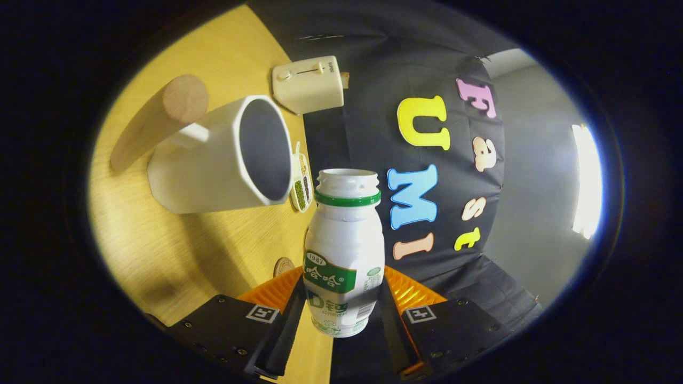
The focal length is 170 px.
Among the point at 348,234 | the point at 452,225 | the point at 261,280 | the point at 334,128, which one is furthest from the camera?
the point at 452,225

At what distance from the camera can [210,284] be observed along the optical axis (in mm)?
123

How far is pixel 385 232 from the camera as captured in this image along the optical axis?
932 mm

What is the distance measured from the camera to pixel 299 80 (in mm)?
320

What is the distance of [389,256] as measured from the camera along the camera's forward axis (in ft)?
3.24

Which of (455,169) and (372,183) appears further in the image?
(455,169)

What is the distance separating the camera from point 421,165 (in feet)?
2.72

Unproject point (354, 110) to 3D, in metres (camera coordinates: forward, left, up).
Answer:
(0.739, -0.043, 0.489)

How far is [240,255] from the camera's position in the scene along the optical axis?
196mm

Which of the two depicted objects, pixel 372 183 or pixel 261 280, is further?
pixel 261 280

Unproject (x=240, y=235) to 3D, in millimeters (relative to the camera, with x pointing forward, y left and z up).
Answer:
(212, 148, -59)

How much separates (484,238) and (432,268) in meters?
0.52

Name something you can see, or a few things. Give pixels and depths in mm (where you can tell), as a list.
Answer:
- open bottle (343, 250): 92 mm
- cup (224, 154)

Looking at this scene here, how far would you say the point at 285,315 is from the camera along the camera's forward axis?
0.231ft

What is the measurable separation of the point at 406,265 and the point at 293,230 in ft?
2.97

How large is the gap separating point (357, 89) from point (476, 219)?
1165 millimetres

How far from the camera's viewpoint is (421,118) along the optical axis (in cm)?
75.6

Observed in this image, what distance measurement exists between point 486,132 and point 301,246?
1.25 metres
